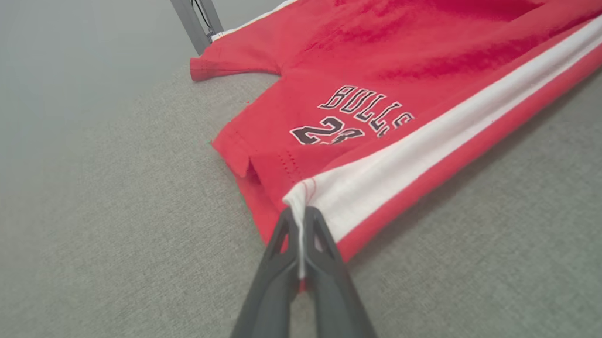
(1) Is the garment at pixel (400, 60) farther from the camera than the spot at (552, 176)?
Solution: Yep
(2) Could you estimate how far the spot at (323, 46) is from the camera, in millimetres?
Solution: Depth: 245 mm.
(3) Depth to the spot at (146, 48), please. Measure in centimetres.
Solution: Its depth is about 54.5 cm.
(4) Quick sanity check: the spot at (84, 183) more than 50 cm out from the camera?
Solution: Nope
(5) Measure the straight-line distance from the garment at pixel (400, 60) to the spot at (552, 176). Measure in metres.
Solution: Roughly 0.119 m.
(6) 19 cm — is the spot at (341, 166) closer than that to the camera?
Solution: Yep
